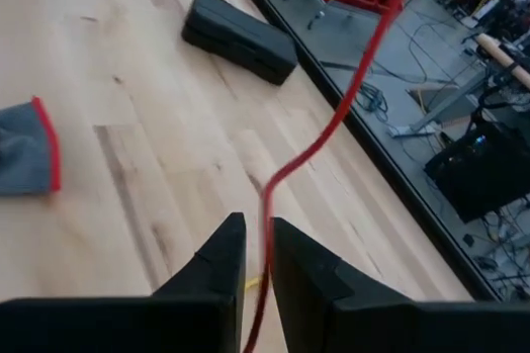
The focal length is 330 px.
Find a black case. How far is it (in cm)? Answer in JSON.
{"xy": [222, 29], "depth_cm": 40.7}
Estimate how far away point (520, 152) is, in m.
1.85
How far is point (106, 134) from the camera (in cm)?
28.0
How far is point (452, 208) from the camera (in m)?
2.14
